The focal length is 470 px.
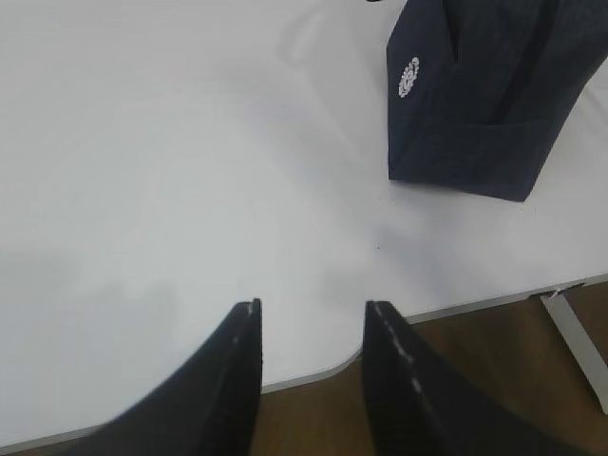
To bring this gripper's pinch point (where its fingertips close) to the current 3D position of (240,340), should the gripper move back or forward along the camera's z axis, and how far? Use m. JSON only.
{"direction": "back", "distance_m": 0.027}

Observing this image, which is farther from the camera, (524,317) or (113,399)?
(524,317)

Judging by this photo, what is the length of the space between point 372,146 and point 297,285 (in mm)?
168

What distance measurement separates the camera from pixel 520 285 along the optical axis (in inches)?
14.53

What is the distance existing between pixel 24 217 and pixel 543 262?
1.388 ft

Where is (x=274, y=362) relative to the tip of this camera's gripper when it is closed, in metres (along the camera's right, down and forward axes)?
(-0.023, 0.072, 0.203)

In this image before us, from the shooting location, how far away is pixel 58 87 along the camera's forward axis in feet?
1.559

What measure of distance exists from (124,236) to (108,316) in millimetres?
69

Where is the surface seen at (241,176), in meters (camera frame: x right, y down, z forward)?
(-0.056, -0.033, 0.422)

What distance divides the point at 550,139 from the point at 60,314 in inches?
15.62

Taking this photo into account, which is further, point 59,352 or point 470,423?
point 59,352

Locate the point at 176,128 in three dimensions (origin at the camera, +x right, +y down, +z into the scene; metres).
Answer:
(-0.123, -0.081, 0.452)

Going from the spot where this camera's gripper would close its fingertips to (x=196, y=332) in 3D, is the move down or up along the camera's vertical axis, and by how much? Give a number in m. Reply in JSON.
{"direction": "down", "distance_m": 0.054}

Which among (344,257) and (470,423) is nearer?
(470,423)

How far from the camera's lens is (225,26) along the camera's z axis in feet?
1.826

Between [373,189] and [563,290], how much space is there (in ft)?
0.562

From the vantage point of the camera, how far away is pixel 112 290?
13.76 inches

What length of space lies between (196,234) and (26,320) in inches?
5.20

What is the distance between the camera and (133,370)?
0.316 metres

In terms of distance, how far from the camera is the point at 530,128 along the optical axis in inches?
14.28

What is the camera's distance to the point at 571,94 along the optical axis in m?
0.350

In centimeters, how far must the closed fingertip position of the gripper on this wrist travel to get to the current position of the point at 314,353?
21.9

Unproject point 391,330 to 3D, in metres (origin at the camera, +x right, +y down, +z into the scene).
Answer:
(0.018, 0.025, 0.098)

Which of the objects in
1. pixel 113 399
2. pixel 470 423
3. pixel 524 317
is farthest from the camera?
pixel 524 317

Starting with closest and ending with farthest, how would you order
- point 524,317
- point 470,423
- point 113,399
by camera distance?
1. point 470,423
2. point 113,399
3. point 524,317

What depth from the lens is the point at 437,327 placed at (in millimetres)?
400

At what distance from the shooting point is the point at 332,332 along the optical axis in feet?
1.110
